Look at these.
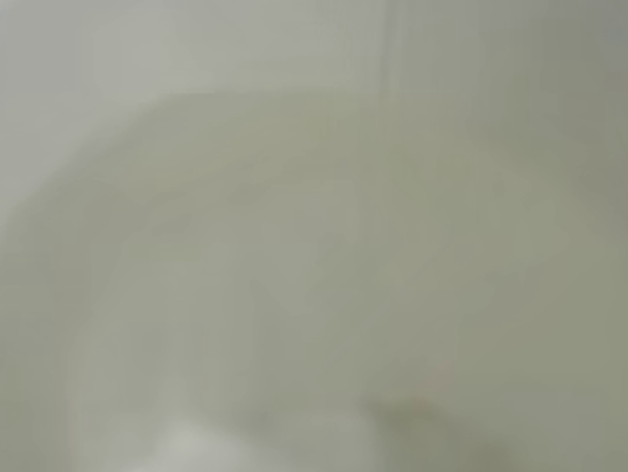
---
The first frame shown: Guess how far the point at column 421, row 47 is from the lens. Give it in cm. Depth: 11.7 cm.
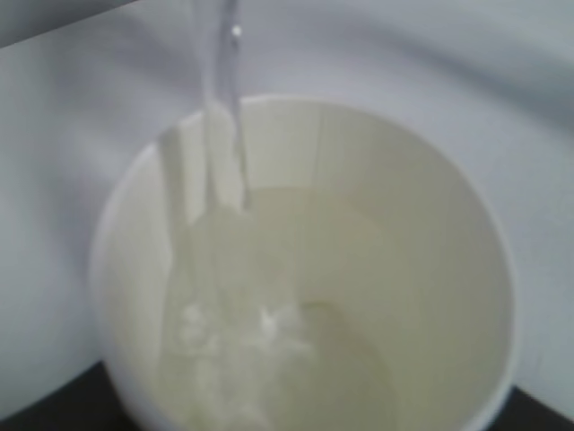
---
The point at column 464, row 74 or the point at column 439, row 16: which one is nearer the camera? The point at column 464, row 74.
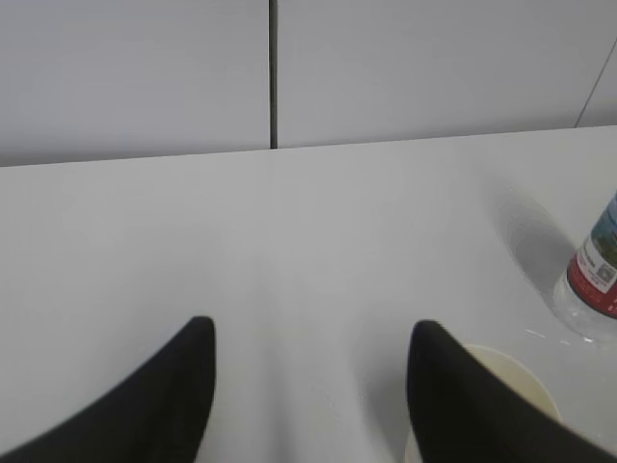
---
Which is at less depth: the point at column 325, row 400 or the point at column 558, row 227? That would be the point at column 325, row 400.
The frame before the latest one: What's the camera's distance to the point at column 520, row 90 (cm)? Close to 35.1 cm.
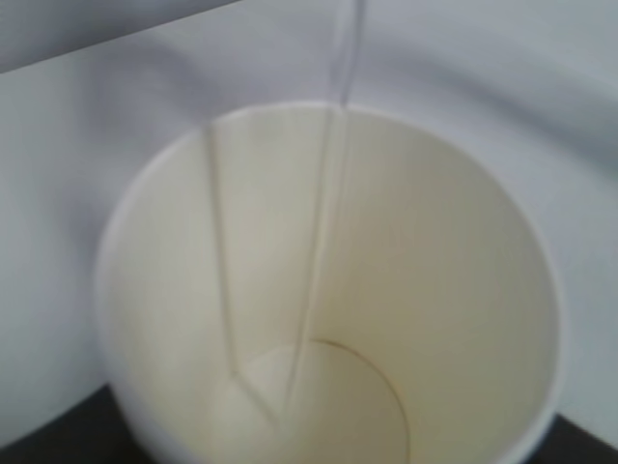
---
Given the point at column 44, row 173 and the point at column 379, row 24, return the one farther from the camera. I'd go with the point at column 379, row 24.
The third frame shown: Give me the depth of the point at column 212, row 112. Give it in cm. That's 51.6 cm.
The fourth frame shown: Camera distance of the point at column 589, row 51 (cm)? About 46.0 cm from the camera.
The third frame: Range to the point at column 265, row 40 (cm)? Around 47.1 cm.
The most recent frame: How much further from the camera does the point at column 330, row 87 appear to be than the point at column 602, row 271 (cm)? Approximately 9.2 cm.
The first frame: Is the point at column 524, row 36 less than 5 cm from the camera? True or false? False
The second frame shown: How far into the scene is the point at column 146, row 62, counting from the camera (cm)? About 32.2 cm.
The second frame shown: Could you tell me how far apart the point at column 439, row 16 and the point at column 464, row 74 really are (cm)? That's roughly 9.7 cm.
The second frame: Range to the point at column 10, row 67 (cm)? Approximately 30.0 cm.
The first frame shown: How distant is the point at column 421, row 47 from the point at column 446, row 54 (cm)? Looks like 0.3 cm.
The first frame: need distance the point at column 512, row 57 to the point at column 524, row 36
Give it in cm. I get 0.3 cm.
